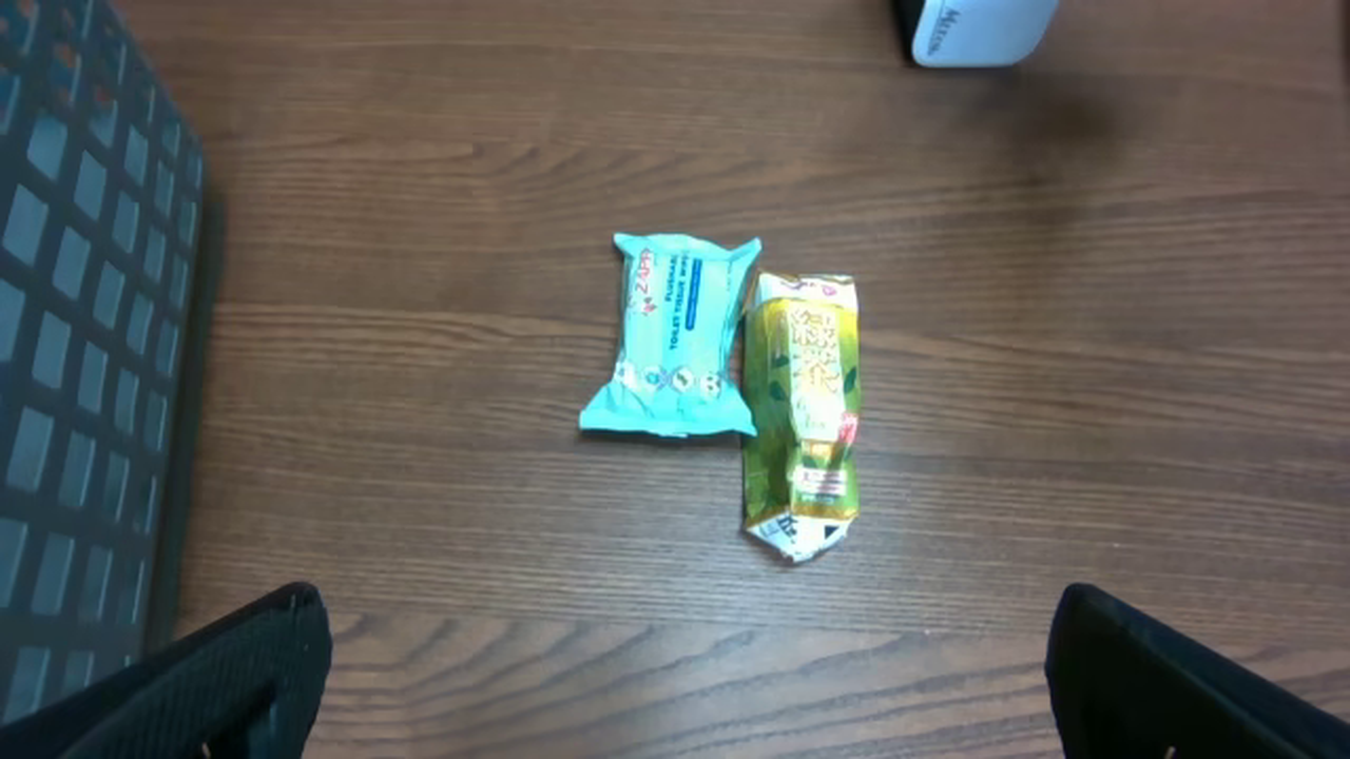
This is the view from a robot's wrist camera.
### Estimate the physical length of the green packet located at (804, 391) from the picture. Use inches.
About 5.5 inches.

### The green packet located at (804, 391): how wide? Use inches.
About 2.0 inches.

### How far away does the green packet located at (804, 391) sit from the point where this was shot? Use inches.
About 12.6 inches.

